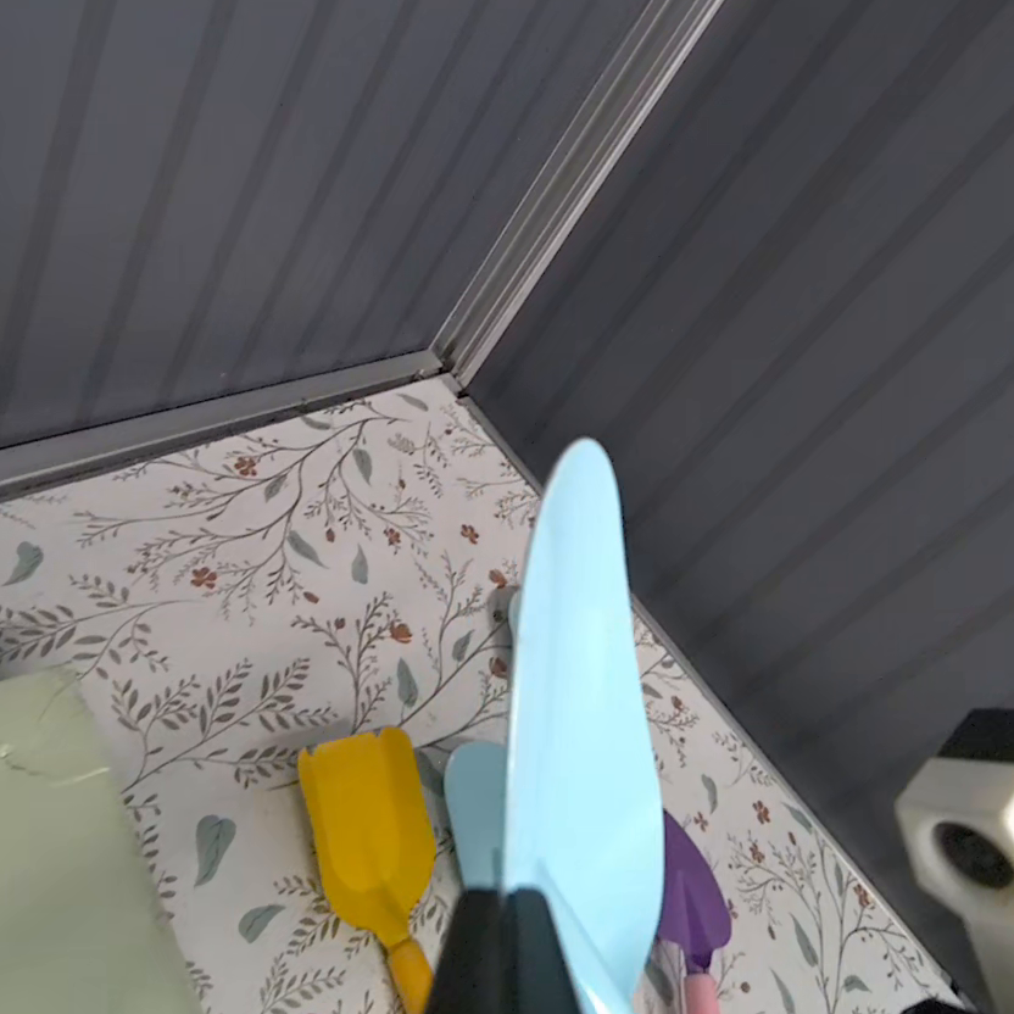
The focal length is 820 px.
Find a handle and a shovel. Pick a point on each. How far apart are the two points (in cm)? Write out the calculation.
Handle: pixel (404, 951), depth ~ 39.5 cm
Shovel: pixel (371, 824), depth ~ 41.9 cm
Offset across the image ~ 5.1 cm
Depth offset = 41.9 - 39.5 = 2.4 cm
Distance = sqrt(offset across the image**2 + depth offset**2) = sqrt(5.1**2 + 2.4**2) = 5.6 cm
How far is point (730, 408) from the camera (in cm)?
67.0
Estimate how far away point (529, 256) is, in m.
0.72
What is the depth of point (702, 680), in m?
0.71
